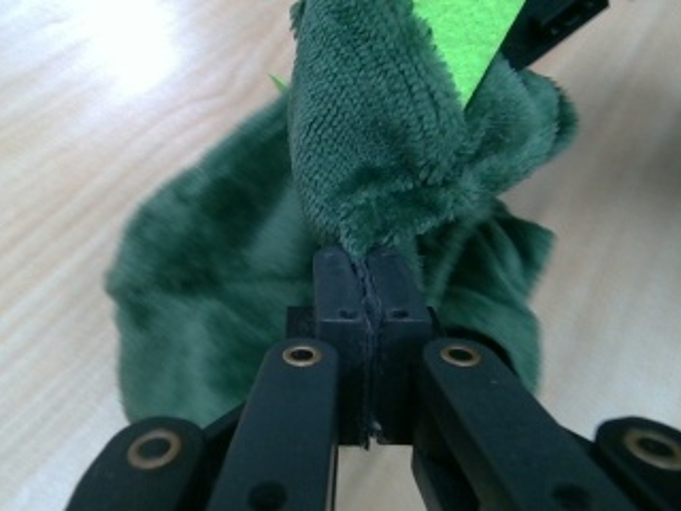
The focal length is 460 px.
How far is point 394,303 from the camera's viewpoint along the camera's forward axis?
0.085 m

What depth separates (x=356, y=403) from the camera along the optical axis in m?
0.083

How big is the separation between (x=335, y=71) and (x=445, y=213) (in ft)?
0.134

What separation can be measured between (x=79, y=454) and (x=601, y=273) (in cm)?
22.1

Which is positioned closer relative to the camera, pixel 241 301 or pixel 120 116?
pixel 241 301

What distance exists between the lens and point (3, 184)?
195mm

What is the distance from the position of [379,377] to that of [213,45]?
0.760 feet

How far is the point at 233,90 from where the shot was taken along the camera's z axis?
0.779 feet

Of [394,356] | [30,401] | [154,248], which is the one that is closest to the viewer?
[394,356]

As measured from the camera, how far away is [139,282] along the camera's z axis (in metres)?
0.132

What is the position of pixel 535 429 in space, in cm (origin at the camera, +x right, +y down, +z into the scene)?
(2.4, 2.1, 5.8)

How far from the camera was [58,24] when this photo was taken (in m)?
0.246

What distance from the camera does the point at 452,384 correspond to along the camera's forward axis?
67 mm

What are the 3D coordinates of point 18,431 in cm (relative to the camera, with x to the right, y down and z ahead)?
(-11.3, 6.1, 15.2)

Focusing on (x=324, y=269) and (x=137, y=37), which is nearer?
(x=324, y=269)

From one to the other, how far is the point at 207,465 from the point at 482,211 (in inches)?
5.73

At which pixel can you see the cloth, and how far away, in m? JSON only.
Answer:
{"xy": [388, 128], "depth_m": 0.096}

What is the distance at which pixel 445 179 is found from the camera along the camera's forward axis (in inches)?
4.05
